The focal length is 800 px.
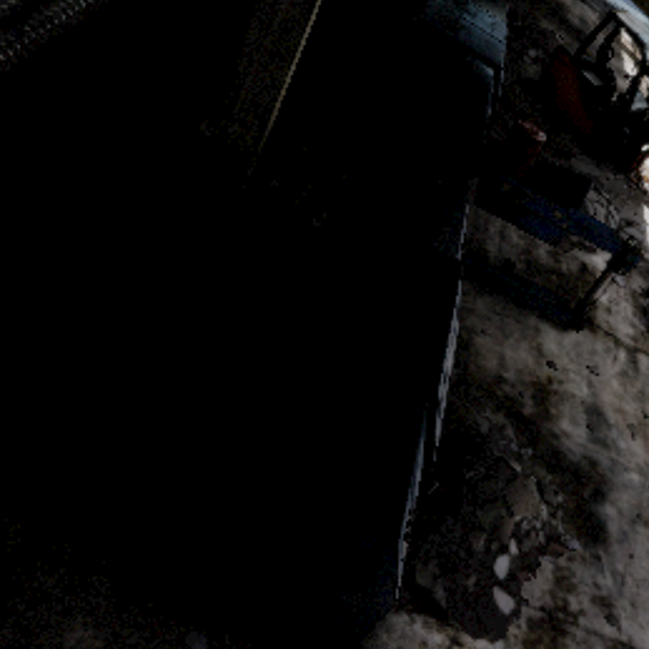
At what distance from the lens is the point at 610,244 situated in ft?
35.2

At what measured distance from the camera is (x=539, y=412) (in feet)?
33.2

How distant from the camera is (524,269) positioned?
12.5 metres

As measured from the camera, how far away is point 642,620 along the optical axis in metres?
8.16

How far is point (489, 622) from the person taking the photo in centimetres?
742

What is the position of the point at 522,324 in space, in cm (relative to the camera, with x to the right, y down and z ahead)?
(290, 2, 1141)

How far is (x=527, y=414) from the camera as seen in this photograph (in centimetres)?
997

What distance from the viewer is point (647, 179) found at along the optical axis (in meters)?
17.6

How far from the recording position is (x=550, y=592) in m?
7.97

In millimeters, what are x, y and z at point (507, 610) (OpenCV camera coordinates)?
(1837, 2881, 7610)

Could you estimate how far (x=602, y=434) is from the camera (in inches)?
405
